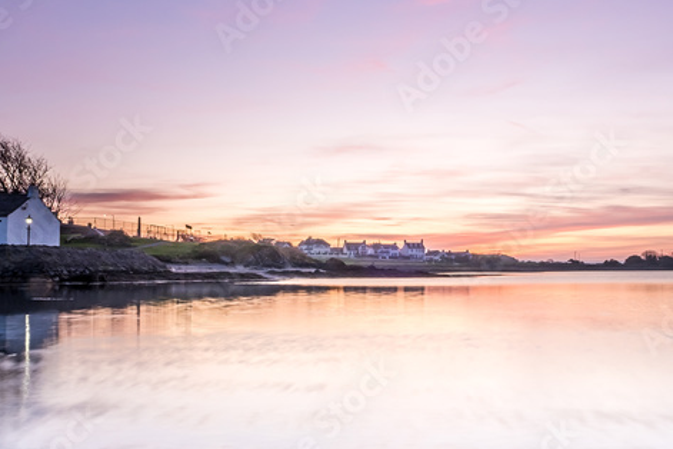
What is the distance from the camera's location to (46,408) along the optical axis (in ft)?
38.2

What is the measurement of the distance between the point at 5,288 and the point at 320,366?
46.4 meters

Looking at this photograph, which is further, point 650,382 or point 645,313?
point 645,313

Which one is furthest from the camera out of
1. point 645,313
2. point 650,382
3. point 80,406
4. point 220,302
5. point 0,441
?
point 220,302

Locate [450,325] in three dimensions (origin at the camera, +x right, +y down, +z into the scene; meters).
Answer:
(4.67, 4.13, 27.74)

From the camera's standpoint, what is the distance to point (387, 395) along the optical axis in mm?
13066

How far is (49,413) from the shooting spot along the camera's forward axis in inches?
442

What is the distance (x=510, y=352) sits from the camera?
19204mm

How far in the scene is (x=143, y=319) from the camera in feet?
92.5

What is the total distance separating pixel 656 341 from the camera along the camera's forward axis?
21.5 metres

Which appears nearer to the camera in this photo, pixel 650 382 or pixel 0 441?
pixel 0 441

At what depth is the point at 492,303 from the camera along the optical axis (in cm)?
4217

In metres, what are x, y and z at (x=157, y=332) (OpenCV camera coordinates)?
(-5.90, 3.67, 23.58)

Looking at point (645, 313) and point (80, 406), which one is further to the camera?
point (645, 313)

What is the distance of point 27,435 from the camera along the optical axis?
9.88 m

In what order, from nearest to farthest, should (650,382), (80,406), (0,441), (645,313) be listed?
(0,441)
(80,406)
(650,382)
(645,313)

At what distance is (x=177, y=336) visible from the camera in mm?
22410

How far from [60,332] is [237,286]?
125 feet

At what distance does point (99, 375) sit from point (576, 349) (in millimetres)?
12872

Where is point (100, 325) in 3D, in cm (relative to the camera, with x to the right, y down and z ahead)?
(-851, 375, 2587)

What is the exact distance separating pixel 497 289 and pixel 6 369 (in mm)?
56050

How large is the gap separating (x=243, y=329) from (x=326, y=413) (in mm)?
13950

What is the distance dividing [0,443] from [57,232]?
6863 cm
